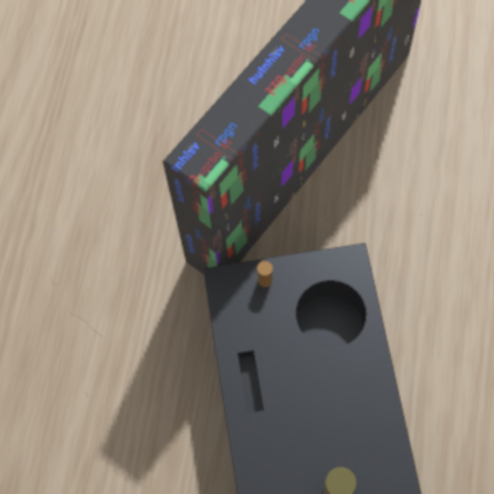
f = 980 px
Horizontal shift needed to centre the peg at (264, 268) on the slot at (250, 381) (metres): 0.051
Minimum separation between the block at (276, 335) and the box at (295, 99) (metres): 0.005
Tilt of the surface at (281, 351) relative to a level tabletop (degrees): 0
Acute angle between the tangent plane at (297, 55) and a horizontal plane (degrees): 0
